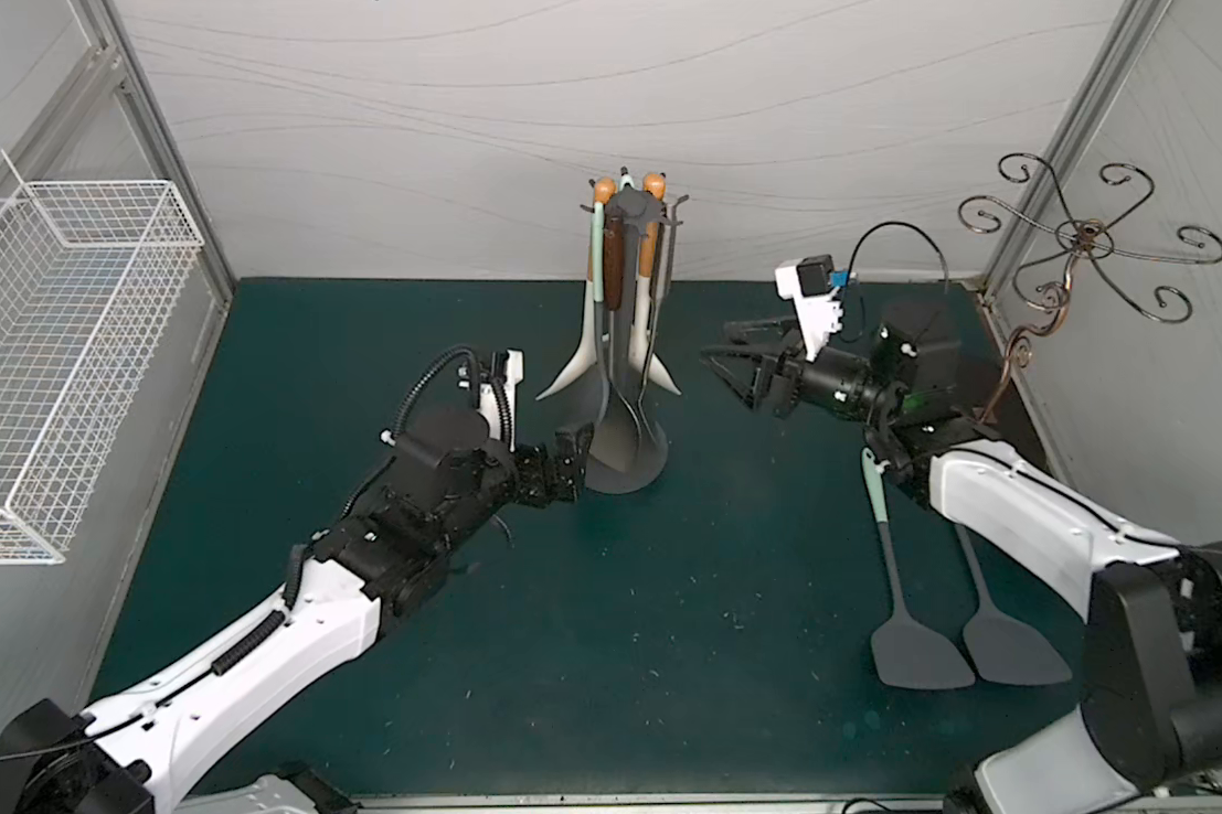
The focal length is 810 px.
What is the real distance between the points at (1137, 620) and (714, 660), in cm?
48.7
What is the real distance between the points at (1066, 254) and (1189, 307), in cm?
11.8
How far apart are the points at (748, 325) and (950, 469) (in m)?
0.265
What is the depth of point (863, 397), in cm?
73.1
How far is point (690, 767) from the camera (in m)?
0.812
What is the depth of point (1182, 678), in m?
0.454
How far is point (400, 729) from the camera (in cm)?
83.3
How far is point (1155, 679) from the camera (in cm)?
45.1
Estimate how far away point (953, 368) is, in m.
0.665
